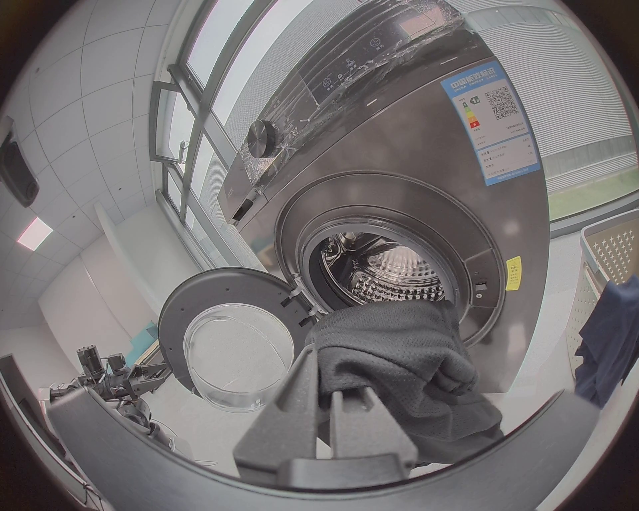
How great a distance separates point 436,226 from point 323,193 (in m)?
0.159

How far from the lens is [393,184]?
18.3 cm

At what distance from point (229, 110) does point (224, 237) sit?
1.791m

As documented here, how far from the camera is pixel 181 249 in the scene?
309.4 centimetres

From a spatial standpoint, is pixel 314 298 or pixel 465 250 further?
pixel 314 298

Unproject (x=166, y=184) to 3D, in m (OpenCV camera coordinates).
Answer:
(-3.157, -1.454, 2.652)

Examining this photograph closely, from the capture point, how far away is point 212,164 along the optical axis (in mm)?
1542

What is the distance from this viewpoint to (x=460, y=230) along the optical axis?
168 mm

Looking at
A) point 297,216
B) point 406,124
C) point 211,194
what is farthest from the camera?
point 211,194

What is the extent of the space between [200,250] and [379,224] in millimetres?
4091

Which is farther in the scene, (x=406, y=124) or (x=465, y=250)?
(x=465, y=250)

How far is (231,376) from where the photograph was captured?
1.264 feet

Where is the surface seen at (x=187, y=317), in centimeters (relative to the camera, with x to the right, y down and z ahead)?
(-32.0, 15.2, 34.0)

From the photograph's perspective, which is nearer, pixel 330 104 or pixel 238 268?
pixel 330 104

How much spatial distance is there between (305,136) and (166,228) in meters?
4.269

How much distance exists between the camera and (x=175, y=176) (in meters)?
2.092

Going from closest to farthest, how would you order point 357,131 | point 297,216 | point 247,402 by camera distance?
point 357,131 → point 297,216 → point 247,402

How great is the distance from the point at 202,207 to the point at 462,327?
304.5cm

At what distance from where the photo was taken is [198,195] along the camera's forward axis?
2.193 m

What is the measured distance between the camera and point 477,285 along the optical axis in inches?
7.36

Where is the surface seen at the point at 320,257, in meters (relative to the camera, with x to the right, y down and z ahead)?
(0.002, 0.007, 0.429)

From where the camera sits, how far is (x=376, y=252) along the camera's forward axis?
616mm

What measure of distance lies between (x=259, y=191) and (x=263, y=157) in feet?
0.226
